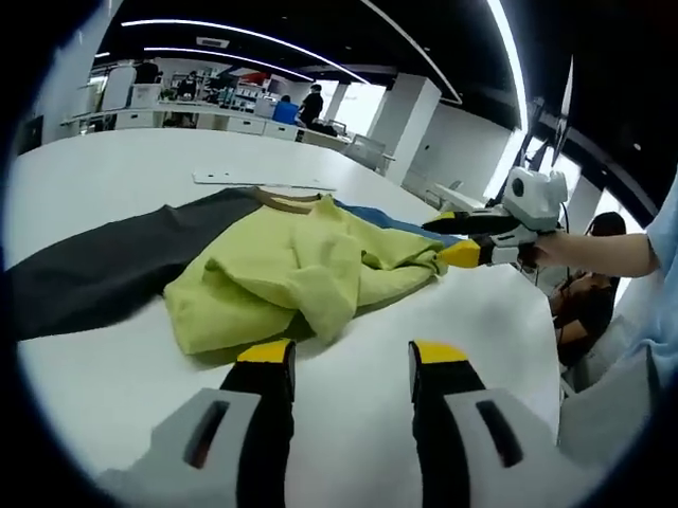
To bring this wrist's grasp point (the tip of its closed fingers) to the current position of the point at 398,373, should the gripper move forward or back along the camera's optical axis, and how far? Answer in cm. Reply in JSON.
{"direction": "forward", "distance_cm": 2.5}

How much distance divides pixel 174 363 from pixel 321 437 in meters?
0.096

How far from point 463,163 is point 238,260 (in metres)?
5.231

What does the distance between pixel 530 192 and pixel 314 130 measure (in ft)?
9.353

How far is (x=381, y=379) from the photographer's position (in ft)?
0.460

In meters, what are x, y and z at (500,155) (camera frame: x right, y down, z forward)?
(3.237, -1.998, 3.681)

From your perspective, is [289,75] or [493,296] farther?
[289,75]

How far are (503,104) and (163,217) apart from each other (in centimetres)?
500.6

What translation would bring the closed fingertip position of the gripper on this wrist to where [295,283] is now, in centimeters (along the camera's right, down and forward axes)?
(-3.1, -2.9, 0.9)

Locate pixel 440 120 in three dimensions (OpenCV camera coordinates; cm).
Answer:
(217.6, -307.6, 441.1)

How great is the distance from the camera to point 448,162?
175.55 inches

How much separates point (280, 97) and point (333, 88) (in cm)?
244.5

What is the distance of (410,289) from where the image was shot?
0.256m

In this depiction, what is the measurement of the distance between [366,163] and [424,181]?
8.689 feet

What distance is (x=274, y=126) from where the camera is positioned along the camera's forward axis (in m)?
2.002

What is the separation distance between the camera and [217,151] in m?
0.437

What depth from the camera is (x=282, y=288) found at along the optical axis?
0.407ft

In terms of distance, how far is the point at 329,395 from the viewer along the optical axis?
0.118 meters

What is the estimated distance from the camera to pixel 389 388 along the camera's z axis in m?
0.135

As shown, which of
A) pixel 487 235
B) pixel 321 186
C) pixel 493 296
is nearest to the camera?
pixel 487 235

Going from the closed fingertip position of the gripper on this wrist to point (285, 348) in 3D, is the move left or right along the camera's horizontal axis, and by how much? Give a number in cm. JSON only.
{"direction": "left", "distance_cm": 2.7}

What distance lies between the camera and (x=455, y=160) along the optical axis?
4.354 meters

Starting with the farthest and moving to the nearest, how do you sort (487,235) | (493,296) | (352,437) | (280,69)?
1. (280,69)
2. (493,296)
3. (487,235)
4. (352,437)

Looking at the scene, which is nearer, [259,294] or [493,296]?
[259,294]

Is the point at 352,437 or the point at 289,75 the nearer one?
the point at 352,437

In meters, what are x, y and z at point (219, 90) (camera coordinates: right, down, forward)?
(-3.126, -3.807, 3.694)

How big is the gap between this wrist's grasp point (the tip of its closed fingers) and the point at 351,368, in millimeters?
38
